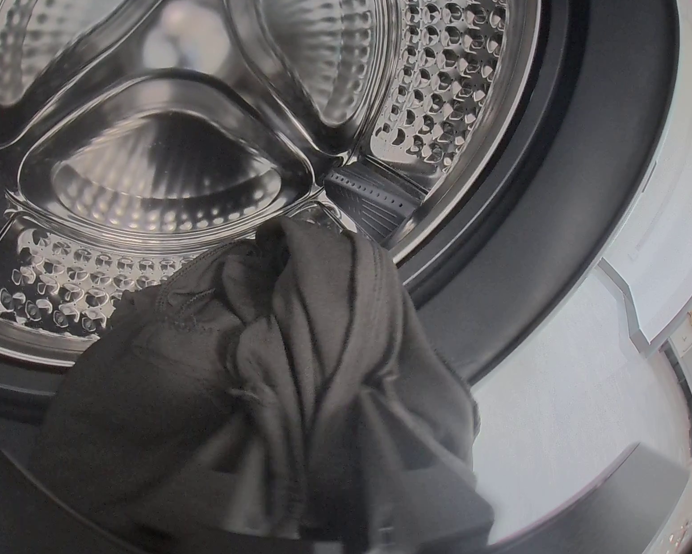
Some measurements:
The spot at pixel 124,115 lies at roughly 133 millimetres from the camera.
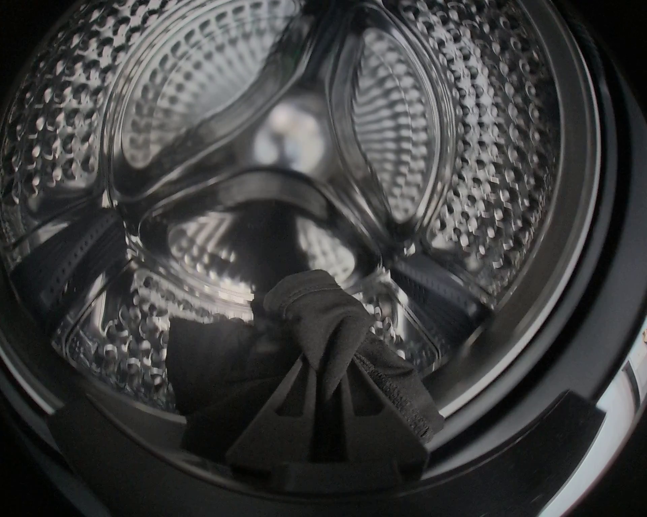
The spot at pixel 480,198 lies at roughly 182 millimetres from the camera.
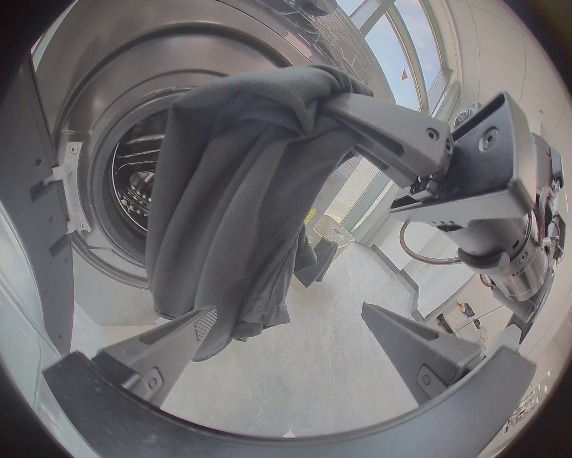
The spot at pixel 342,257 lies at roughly 1494 millimetres from the camera.
